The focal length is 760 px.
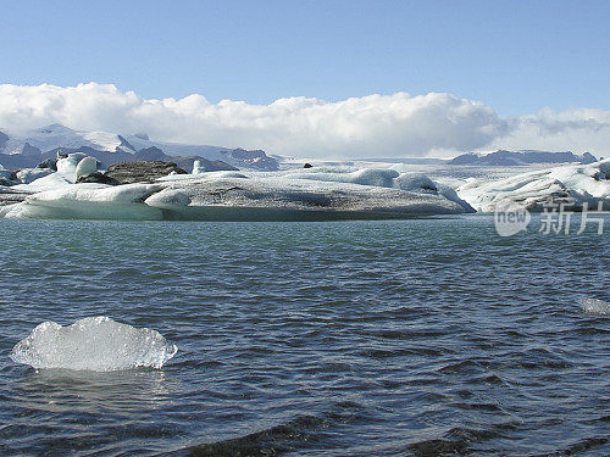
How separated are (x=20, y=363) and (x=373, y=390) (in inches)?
135

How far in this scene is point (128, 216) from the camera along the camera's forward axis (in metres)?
44.9

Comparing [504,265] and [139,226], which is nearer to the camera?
[504,265]

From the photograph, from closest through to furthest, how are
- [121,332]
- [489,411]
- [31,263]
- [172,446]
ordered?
[172,446]
[489,411]
[121,332]
[31,263]

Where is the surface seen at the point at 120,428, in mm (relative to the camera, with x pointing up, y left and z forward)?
(-1466, 1355, 5555)

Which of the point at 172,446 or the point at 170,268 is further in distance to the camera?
the point at 170,268

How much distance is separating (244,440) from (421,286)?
926 centimetres

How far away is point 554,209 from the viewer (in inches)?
2379

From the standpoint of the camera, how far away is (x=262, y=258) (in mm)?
19659

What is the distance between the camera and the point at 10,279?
1487 centimetres

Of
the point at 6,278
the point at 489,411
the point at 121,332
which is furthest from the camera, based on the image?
the point at 6,278

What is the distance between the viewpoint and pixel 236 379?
692 cm

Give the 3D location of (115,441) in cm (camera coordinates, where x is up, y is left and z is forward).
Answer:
(-148, 132, 527)

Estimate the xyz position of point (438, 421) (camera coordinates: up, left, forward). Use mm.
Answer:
(-1459, -1009, 5826)

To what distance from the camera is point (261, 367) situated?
291 inches

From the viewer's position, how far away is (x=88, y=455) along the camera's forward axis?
16.4ft

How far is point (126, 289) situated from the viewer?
44.5ft

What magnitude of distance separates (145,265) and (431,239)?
1434cm

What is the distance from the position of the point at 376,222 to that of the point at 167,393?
128 feet

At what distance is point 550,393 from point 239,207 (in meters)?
34.0

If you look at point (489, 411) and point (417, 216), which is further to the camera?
point (417, 216)

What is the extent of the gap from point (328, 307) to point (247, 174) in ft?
145

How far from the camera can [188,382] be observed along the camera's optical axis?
6843mm
